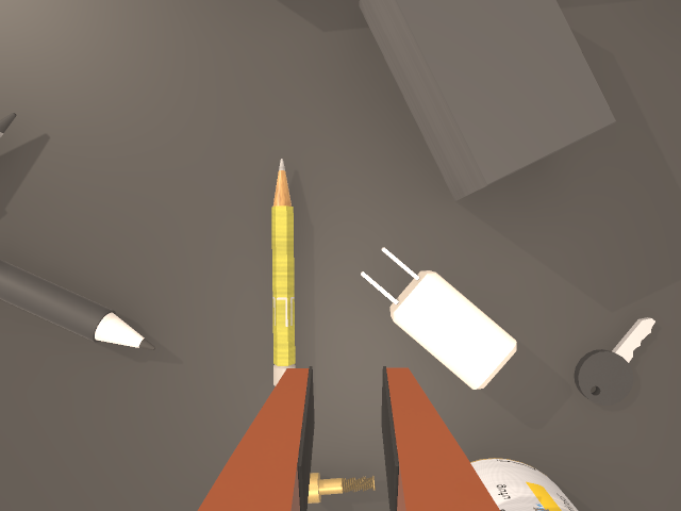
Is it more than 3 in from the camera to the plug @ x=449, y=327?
yes
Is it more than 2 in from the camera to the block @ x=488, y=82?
yes
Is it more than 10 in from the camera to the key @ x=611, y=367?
no
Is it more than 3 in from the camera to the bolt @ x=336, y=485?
yes
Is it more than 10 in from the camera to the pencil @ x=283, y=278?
no
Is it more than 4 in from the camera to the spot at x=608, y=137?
yes
